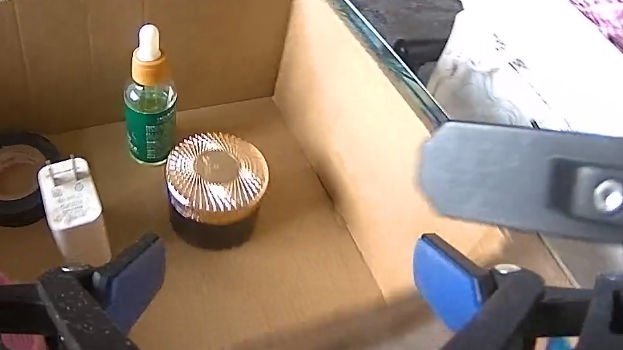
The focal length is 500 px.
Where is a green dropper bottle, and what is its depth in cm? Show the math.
Pixel: (149, 105)
Endpoints: (124, 93), (177, 93)
Size in the image = 177 - 124 = 53 px
True size ~ 3.3 cm
Depth = focal length * true size / size in the image = 500 * 3.3 / 53 = 31.1 cm
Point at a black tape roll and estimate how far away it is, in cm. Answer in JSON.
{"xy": [9, 177], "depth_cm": 28.2}
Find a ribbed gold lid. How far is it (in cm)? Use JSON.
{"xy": [217, 192], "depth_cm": 26.4}
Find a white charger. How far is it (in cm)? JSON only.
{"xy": [72, 208], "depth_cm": 23.4}
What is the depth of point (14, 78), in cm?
28.2
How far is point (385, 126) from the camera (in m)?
0.255
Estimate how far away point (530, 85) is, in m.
0.504
